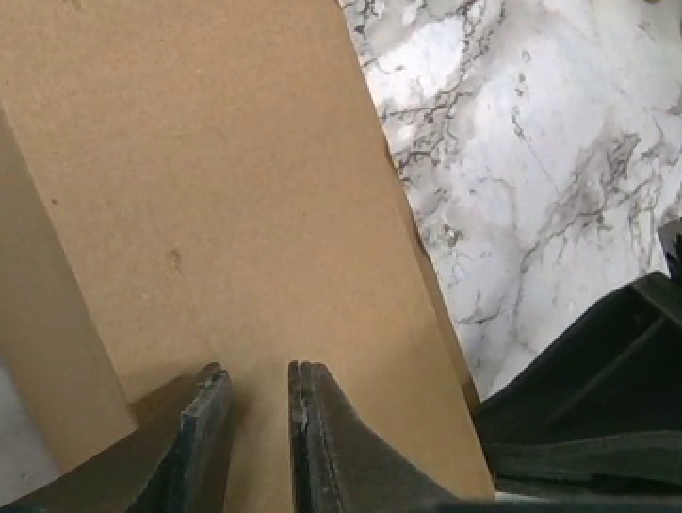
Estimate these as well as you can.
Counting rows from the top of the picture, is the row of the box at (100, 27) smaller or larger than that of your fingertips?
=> smaller
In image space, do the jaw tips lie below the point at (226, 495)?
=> no
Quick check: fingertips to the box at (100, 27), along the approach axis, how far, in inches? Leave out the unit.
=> 2.0
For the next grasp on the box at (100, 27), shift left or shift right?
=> left
